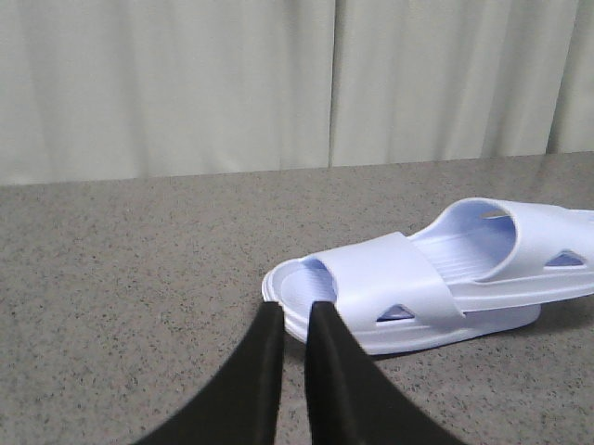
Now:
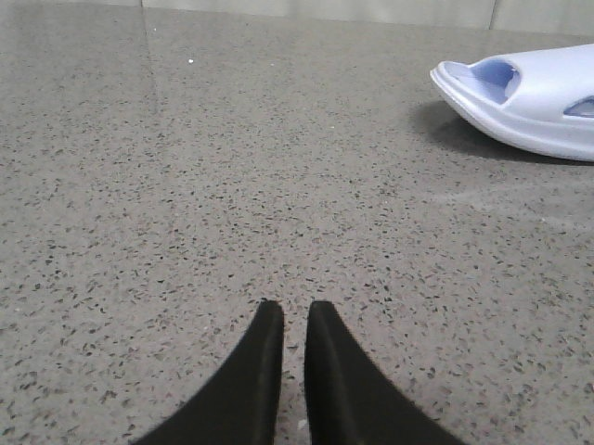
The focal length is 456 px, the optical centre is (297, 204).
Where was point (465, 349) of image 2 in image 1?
out of view
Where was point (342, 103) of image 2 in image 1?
[188, 307]
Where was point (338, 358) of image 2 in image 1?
on the gripper
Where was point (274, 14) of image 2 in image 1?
[123, 175]
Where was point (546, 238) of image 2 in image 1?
out of view
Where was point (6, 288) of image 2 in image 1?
out of view
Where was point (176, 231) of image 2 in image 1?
out of view
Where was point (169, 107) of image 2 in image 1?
out of view
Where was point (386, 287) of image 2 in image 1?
out of view
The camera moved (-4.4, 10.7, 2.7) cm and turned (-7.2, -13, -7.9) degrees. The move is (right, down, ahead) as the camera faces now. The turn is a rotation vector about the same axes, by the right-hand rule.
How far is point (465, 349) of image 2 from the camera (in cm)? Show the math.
Same point in image 1: out of view, so can't triangulate
Depth by eye: about 16.9 cm
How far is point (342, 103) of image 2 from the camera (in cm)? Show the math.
Same point in image 1: (188, 307)
Lens distortion: small
With the camera's turn undone = (188, 307) rotated by (7.2, 13, 7.9) degrees = (286, 238)
Parallax in y = 238 - 103 = 135 px
Pixels from centre = 238 - 204 = 34 px
Depth = (focal length * move down - pixels from centre * move ahead) / parallax = (456 * 10.7 - 34 * 2.7) / 135 = (4879.2 - 91.8) / 135 = 4787.4 / 135 = 35.5 cm
